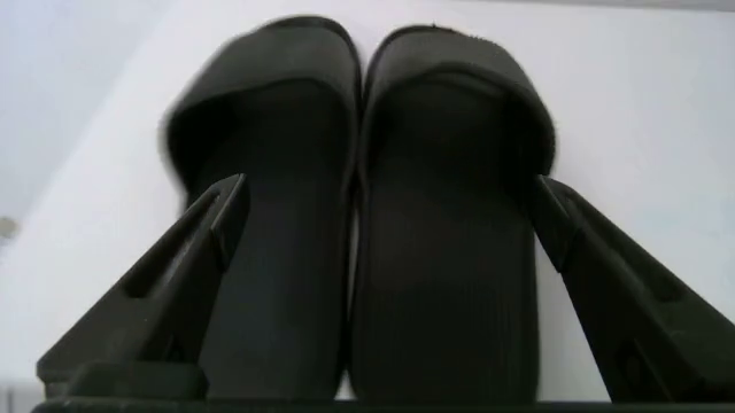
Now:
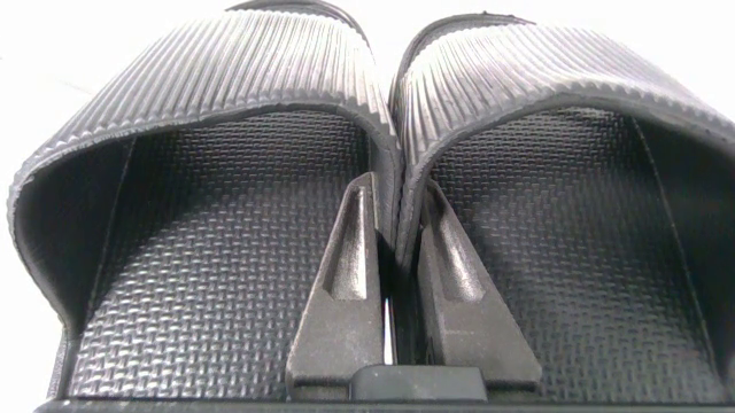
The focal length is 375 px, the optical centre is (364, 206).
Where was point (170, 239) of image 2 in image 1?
out of view
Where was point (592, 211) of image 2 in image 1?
out of view
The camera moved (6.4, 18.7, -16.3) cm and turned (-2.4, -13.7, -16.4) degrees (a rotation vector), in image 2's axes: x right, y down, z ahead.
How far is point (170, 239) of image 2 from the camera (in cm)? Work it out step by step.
In image 1: out of view, so can't triangulate
Depth ≈ 15.7 cm
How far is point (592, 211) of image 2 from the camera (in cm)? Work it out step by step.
In image 1: out of view, so can't triangulate
Depth ≈ 16.6 cm
